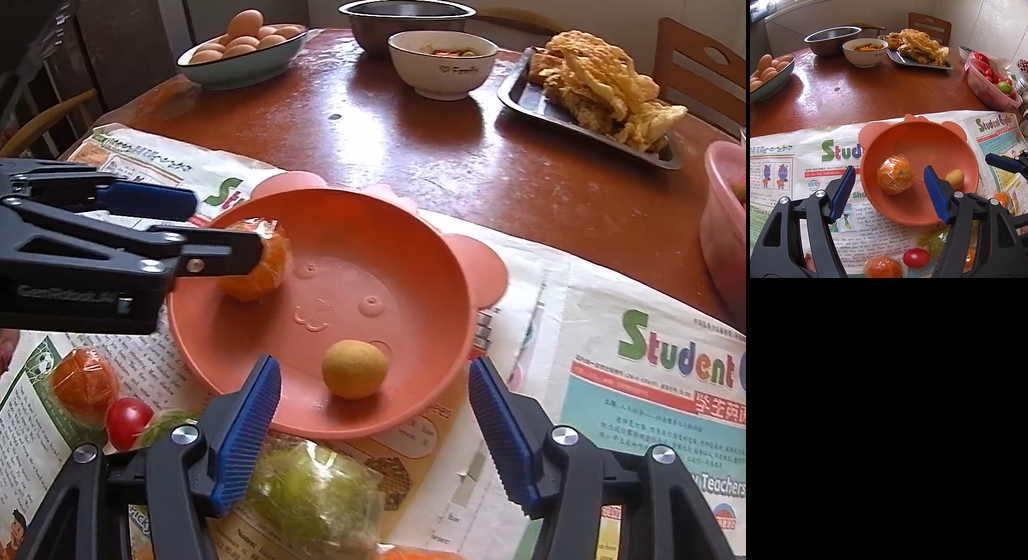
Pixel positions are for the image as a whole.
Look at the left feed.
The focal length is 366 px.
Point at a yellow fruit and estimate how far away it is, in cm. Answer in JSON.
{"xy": [353, 368], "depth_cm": 14.2}
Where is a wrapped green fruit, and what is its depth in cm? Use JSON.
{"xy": [318, 499], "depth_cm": 9.8}
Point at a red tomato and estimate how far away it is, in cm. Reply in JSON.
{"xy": [128, 419], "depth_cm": 12.8}
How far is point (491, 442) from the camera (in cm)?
9.4
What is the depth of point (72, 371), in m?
0.13
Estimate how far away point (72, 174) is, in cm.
12.3
